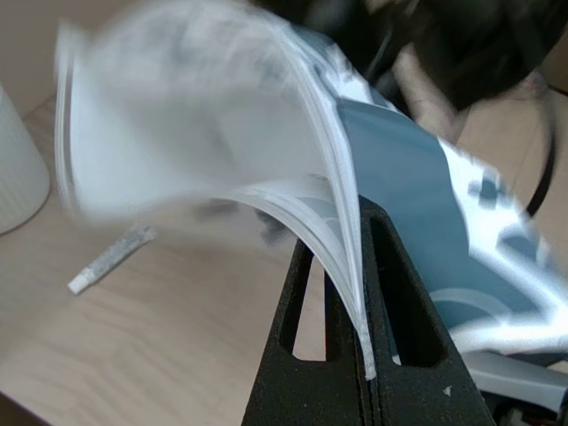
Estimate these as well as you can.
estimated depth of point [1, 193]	15 inches
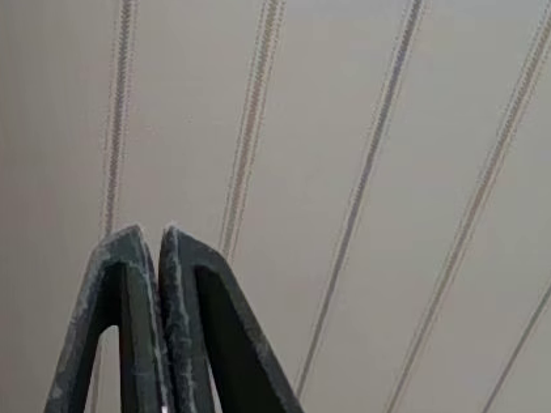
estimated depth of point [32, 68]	31 inches
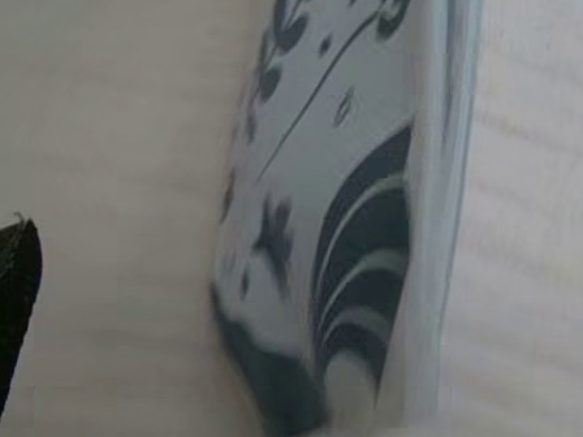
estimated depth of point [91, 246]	7 inches
